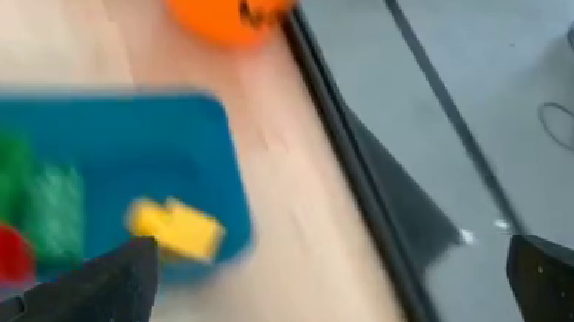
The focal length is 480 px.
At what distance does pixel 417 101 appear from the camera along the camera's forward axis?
180.2 cm

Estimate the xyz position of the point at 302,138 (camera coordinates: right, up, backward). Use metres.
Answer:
(0.014, 0.020, -0.431)

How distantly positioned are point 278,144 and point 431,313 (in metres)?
0.186

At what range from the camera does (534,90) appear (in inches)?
82.00

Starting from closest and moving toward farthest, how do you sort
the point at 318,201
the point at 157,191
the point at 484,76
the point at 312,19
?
the point at 157,191 < the point at 318,201 < the point at 312,19 < the point at 484,76

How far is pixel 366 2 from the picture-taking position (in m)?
2.006

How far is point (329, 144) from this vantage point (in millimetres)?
438

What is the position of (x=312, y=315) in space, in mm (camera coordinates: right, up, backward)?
(19, -114, -349)

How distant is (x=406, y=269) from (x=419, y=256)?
18 mm

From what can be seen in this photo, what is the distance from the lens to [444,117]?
5.919 feet

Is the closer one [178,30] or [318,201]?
[318,201]

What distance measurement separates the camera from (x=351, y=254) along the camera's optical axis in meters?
0.386

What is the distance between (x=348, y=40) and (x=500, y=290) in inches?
40.90

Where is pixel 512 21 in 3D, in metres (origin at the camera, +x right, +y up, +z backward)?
(1.089, 0.674, -2.310)

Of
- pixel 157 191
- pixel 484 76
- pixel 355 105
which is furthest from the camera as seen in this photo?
pixel 484 76

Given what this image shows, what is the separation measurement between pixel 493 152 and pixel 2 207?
178.3 centimetres

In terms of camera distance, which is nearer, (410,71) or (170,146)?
(170,146)

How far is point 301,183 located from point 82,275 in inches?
12.89

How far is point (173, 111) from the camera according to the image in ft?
1.122

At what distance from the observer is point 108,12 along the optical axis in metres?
0.434

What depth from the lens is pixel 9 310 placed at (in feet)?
0.222

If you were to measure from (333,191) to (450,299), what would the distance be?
1157 millimetres

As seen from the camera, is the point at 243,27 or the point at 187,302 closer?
the point at 187,302
